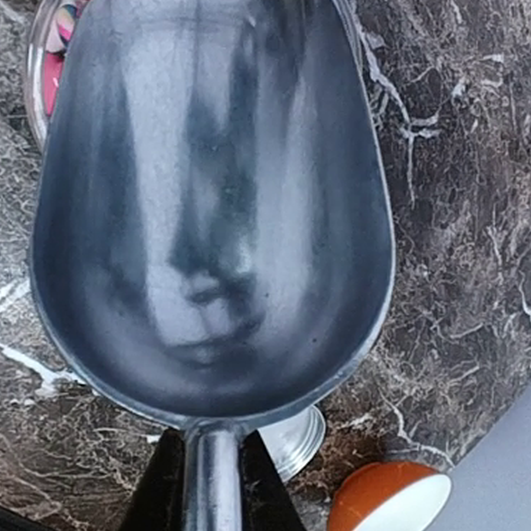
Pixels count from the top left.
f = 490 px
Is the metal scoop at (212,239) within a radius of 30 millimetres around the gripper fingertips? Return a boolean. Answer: false
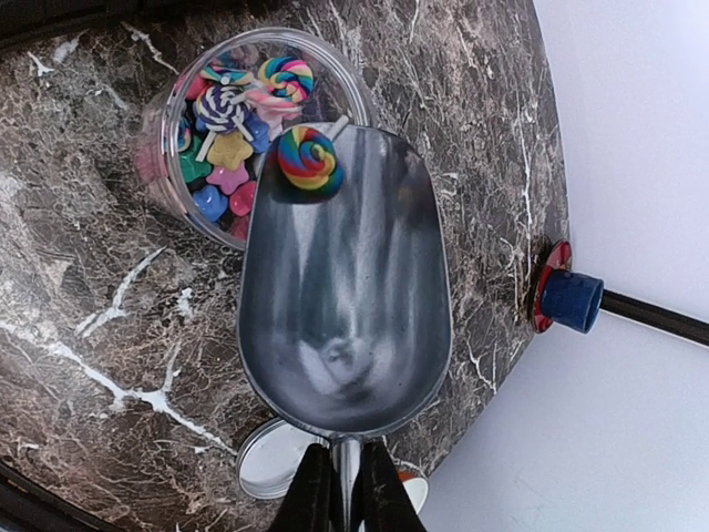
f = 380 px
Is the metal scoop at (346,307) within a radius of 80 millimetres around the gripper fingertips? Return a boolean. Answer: true
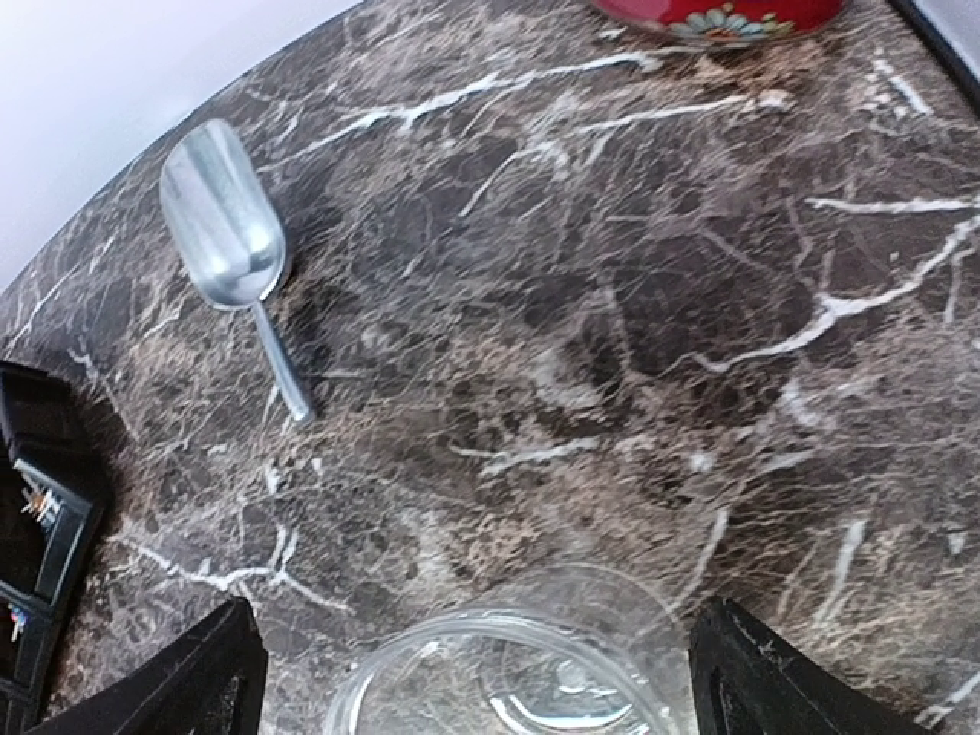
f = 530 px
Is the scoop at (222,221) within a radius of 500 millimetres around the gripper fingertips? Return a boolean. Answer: true
